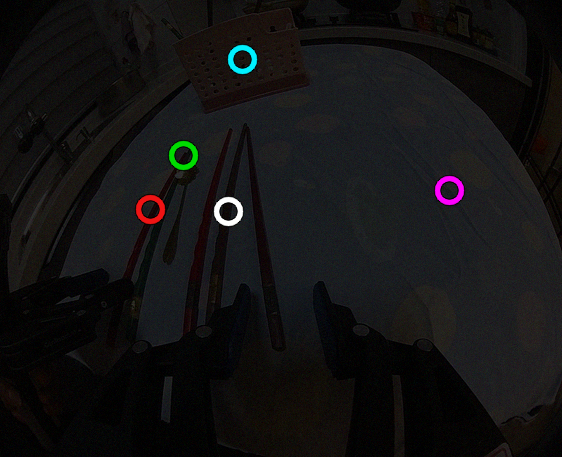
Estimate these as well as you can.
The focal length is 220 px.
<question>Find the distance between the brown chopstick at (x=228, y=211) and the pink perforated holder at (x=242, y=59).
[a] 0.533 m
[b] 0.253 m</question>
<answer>b</answer>
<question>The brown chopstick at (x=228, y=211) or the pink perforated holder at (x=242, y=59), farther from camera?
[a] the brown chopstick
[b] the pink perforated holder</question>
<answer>b</answer>
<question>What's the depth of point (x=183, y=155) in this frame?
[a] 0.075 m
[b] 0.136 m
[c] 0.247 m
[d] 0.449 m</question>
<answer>c</answer>
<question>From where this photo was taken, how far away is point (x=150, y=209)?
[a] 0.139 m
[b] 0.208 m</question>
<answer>b</answer>
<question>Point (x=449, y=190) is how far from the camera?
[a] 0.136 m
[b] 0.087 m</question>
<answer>a</answer>
